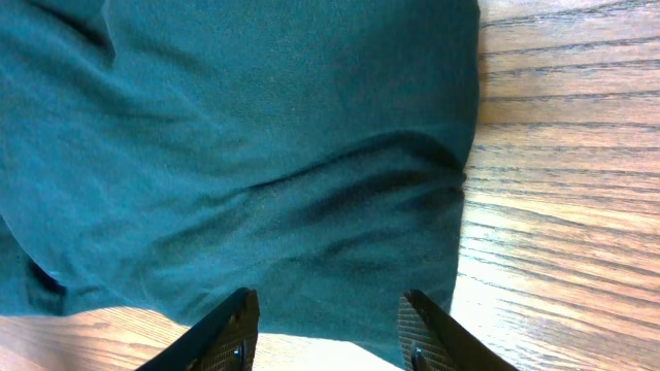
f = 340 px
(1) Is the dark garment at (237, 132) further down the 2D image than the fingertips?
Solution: no
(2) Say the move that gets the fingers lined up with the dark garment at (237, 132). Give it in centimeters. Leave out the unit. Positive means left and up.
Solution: [+3.8, +3.2]
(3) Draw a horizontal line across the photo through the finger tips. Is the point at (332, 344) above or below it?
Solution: below
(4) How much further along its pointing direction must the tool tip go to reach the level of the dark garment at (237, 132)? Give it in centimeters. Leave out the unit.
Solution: 6.7
